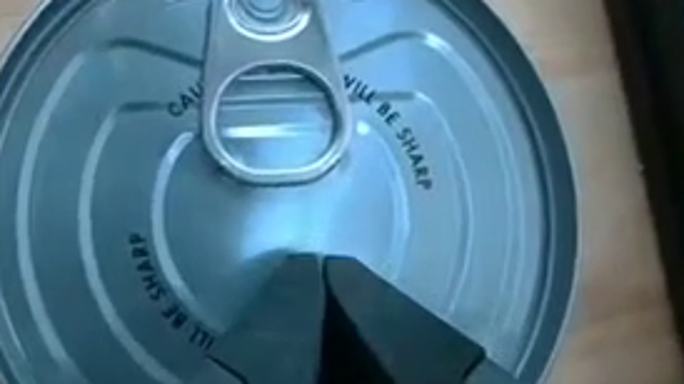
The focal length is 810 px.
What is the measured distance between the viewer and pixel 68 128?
113 millimetres

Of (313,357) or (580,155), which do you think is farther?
(580,155)

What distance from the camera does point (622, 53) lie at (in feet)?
0.557

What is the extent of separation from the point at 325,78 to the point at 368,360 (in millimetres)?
50

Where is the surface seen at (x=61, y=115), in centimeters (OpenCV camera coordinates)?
(-4.0, -1.1, 11.2)

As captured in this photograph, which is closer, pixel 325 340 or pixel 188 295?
pixel 325 340

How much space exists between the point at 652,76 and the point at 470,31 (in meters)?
0.058

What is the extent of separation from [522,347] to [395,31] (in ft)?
0.164

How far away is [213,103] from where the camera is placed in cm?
11.5

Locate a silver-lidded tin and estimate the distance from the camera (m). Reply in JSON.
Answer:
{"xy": [268, 175], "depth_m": 0.116}

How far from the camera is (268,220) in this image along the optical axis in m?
0.117

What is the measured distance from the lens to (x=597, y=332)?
0.545 ft

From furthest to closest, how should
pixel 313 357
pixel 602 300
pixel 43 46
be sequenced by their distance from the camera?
pixel 602 300
pixel 43 46
pixel 313 357

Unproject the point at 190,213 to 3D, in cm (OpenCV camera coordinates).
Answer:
(-2.2, 0.3, 11.6)

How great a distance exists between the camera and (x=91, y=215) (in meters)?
0.113

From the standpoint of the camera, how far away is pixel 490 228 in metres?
0.122

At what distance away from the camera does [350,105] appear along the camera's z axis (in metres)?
0.119

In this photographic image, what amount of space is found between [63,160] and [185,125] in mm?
18
